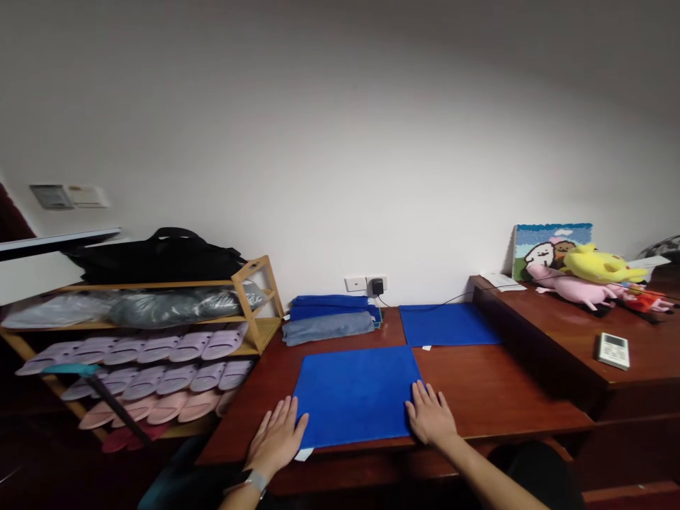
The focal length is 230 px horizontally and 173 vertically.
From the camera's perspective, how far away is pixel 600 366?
39.0 cm

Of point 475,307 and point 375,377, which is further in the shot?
point 475,307

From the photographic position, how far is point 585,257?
58.2 centimetres

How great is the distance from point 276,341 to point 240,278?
0.37 m

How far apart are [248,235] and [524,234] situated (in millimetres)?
1079

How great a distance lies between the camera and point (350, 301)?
0.92 meters

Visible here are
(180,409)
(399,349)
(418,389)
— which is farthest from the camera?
(180,409)

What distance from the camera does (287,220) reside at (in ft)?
3.02

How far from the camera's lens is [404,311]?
0.95 metres

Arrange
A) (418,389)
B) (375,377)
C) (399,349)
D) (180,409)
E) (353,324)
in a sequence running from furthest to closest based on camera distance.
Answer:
1. (180,409)
2. (353,324)
3. (399,349)
4. (375,377)
5. (418,389)

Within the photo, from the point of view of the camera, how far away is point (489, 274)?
2.965 ft

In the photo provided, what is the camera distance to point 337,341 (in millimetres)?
827

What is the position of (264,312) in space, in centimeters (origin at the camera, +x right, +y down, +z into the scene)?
(-30.8, 32.3, 105.4)

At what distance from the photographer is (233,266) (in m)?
0.83

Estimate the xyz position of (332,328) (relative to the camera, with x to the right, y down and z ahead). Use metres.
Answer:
(-0.023, 0.358, 0.864)

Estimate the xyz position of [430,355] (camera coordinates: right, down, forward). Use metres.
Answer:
(0.288, 0.426, 0.689)

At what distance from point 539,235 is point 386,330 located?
0.79m

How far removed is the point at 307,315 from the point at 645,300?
1124 millimetres

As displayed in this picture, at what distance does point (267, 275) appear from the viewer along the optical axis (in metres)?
0.96

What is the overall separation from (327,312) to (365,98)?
3.502 feet

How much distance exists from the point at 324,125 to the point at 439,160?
522mm

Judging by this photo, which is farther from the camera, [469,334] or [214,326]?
[214,326]

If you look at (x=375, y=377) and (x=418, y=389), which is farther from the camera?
(x=375, y=377)
